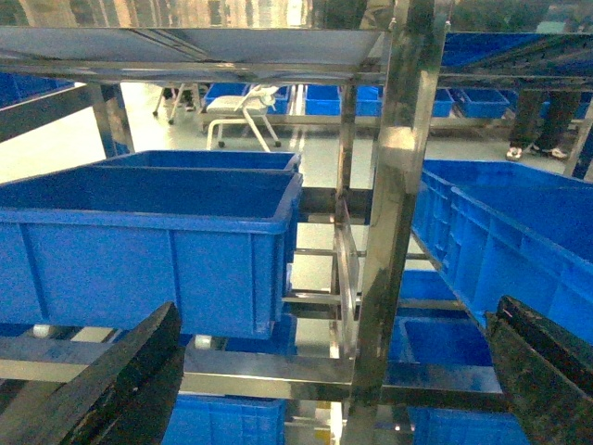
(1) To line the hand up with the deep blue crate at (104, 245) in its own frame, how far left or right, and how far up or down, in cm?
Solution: left by 25.4 cm, down by 18.2 cm
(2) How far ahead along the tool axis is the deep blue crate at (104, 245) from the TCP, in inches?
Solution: 12.4 in
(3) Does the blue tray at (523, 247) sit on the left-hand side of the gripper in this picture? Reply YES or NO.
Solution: NO
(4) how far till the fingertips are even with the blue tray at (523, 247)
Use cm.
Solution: 29.3 cm
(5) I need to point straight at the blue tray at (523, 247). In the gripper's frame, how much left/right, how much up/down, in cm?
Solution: right by 25.3 cm, down by 17.4 cm
